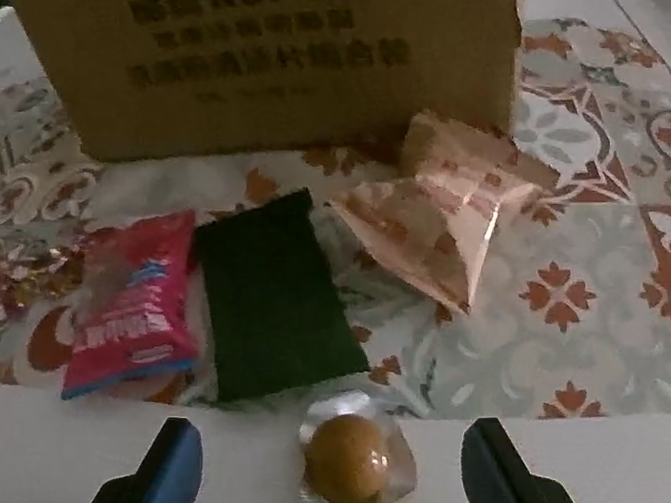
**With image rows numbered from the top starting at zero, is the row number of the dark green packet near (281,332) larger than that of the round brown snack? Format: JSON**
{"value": "no"}

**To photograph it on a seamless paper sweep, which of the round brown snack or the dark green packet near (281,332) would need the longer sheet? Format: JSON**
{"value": "the dark green packet"}

